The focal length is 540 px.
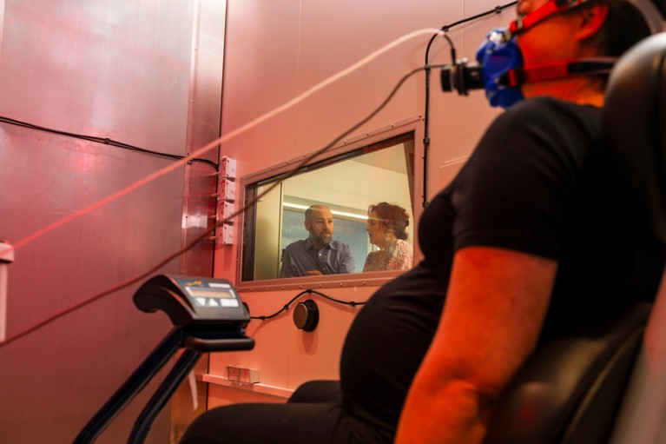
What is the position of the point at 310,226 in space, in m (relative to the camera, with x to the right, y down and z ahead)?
(-0.12, 0.02, 2.78)

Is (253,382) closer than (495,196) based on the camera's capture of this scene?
No

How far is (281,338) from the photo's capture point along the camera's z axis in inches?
108

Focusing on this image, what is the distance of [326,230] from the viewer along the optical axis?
8.75 ft

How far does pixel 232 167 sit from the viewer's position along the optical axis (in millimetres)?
3293

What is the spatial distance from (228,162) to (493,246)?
2.87 meters

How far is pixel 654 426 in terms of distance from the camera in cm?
52

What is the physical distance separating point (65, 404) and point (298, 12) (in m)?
2.37

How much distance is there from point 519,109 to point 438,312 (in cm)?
28

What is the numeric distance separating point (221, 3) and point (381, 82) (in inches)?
65.3

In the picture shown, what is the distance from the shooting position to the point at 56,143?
2.80m

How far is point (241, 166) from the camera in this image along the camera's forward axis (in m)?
3.25

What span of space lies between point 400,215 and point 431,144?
0.34 meters

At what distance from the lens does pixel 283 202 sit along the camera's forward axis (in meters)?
2.93

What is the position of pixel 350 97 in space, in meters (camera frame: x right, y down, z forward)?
(0.08, -0.59, 2.56)

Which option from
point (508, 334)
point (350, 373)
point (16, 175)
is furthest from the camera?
point (16, 175)

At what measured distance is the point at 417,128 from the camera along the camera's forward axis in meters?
2.22

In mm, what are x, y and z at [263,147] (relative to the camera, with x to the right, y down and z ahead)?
(-398, -428, 3086)

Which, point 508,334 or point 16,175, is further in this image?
point 16,175

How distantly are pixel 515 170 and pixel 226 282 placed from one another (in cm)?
70

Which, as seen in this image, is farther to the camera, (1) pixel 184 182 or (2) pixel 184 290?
(1) pixel 184 182

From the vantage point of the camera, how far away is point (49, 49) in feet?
9.29

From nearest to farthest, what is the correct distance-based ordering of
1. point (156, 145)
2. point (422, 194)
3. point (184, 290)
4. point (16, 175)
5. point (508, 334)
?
point (508, 334), point (184, 290), point (422, 194), point (16, 175), point (156, 145)
